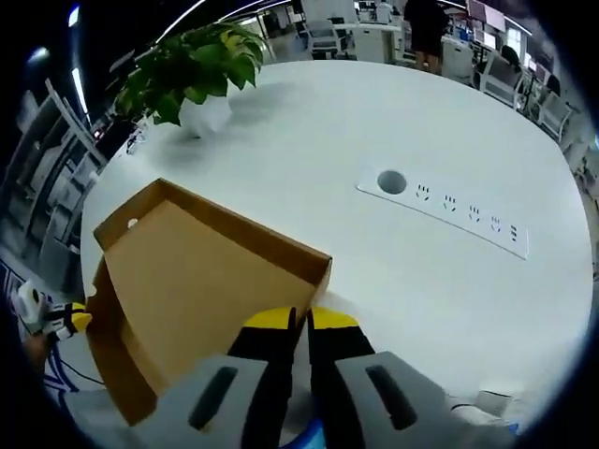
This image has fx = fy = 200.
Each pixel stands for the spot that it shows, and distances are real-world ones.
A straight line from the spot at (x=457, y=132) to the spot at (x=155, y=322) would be 21.2 inches long.
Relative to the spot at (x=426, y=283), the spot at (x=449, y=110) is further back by 5.1 inches.
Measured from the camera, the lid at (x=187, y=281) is 6.7 inches away.
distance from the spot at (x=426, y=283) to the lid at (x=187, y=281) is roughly 9.8 inches
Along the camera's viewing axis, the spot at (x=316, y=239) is 8.9 inches out.
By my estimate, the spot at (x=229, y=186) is 12.2 inches from the camera.
